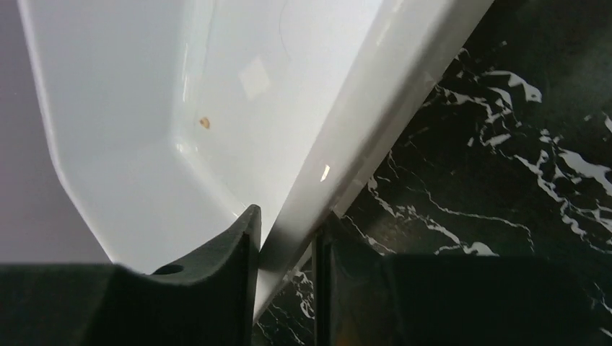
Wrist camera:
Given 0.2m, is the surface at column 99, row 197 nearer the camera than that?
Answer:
Nope
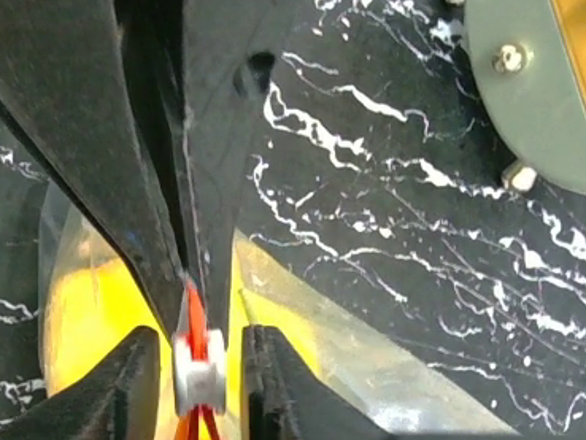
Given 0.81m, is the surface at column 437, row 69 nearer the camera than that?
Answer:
Yep
